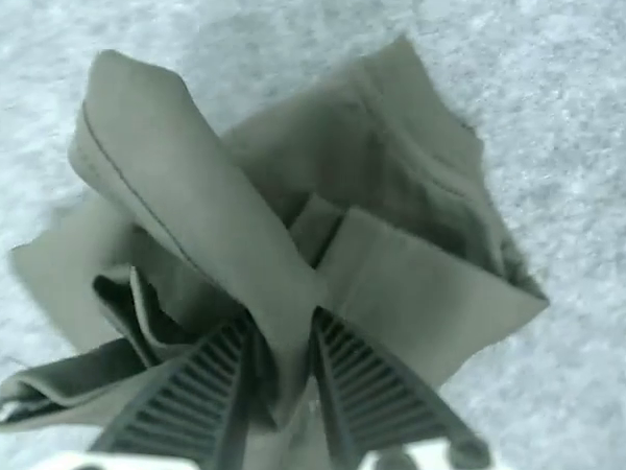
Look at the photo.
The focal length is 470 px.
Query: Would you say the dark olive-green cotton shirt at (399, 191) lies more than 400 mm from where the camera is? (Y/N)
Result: N
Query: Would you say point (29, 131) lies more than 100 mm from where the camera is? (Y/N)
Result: Y
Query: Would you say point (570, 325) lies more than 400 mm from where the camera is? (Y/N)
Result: N
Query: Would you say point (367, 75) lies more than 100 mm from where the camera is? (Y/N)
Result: Y
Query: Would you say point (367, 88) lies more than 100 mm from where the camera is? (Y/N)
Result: Y
